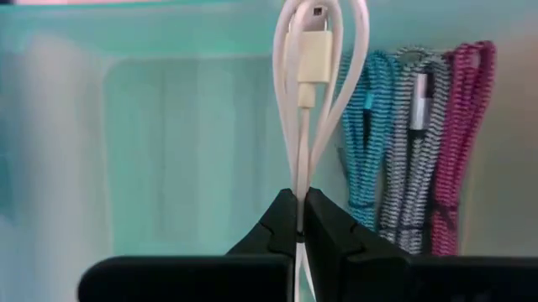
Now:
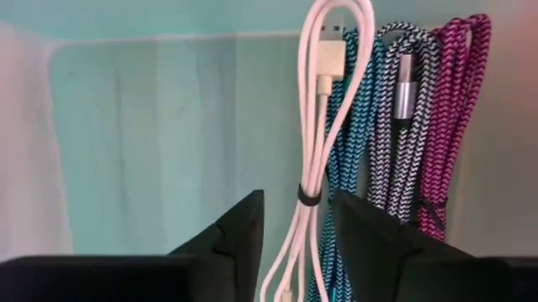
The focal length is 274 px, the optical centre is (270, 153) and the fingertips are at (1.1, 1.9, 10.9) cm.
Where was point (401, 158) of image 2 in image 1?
[416, 165]
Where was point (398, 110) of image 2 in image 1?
[413, 122]
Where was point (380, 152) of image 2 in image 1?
[396, 159]
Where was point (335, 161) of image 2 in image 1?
[356, 166]
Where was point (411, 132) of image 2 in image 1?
[425, 141]
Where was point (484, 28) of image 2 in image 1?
[490, 53]
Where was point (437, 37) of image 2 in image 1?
[449, 59]
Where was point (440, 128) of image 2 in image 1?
[451, 139]
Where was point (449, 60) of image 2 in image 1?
[459, 80]
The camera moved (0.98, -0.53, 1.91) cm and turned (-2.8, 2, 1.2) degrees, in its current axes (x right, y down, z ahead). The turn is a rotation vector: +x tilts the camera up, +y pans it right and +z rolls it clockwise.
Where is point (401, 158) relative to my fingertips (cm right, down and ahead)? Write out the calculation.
Same point in image 1: (416, 165)
Lens distortion: small
Corrected for the turn = (416, 165) rotated by (2.8, -2, -1.2) degrees = (404, 149)
Disparity in y = 149 - 158 = -9 px, too small to triangulate
Depth by eye ≈ 12.6 cm
Right of the camera = (x - centre x) * depth / focal length = (401 - 270) * 12.6 / 274 = 6.0 cm
Down from the camera = (y - centre y) * depth / focal length = (158 - 153) * 12.6 / 274 = 0.2 cm
Offset = (right, down, depth) - fingertips = (6.0, 0.2, 12.6) - (1.1, 1.9, 10.9) = (4.9, -1.7, 1.7) cm
Would closing now pinch that exact spot? no
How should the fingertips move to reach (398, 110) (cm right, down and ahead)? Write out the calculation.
Same point in image 1: (413, 122)
Lens distortion: small
Corrected for the turn = (413, 122) rotated by (2.8, -2, -1.2) degrees = (401, 106)
Disparity in y = 106 - 110 = -4 px, too small to triangulate
Depth by eye ≈ 12.3 cm
Right of the camera = (x - centre x) * depth / focal length = (398 - 270) * 12.3 / 274 = 5.7 cm
Down from the camera = (y - centre y) * depth / focal length = (110 - 153) * 12.3 / 274 = -1.9 cm
Offset = (right, down, depth) - fingertips = (5.7, -1.9, 12.3) - (1.1, 1.9, 10.9) = (4.6, -3.8, 1.4) cm
Would closing now pinch that exact spot? no
